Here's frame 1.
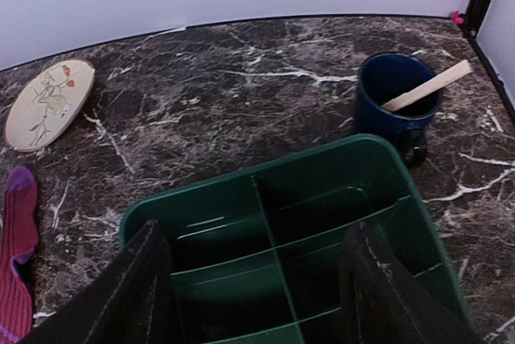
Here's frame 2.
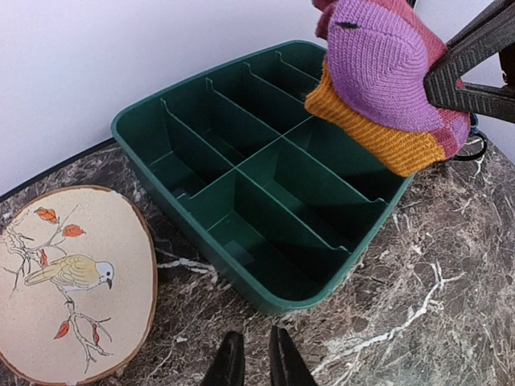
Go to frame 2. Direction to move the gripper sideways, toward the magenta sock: right.
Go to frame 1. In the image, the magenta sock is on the left.
